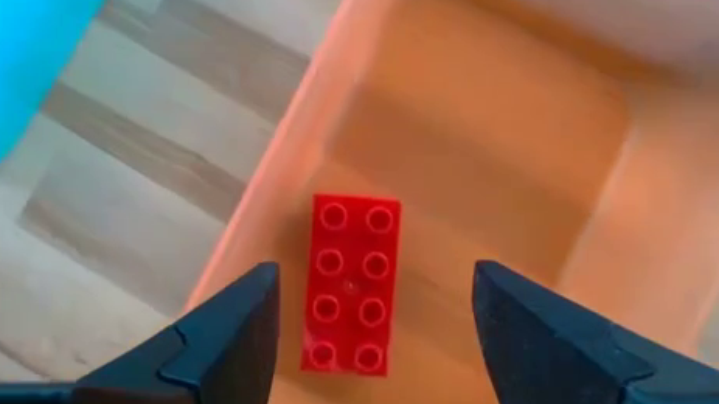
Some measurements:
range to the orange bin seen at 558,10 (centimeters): 18.9
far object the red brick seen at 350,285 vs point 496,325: red brick seen at 350,285
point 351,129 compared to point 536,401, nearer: point 536,401
